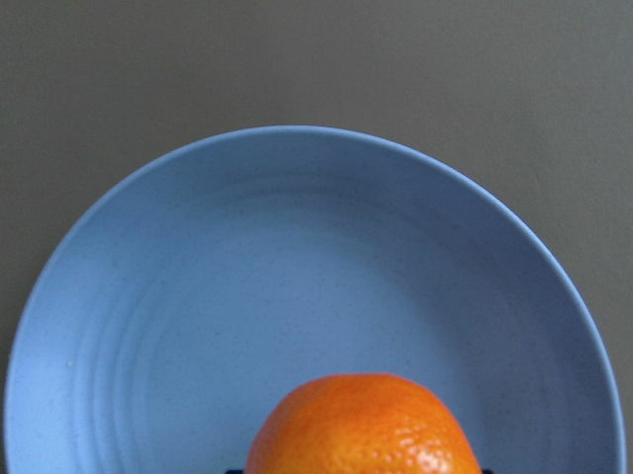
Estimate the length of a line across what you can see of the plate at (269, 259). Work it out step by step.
Actual size ≈ 20.7 cm
Edge pixels: (29, 300), (581, 300)
Apparent size = 581 − 29 = 552 px
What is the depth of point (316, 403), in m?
0.14
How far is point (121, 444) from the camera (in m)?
0.20
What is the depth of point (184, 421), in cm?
19.9
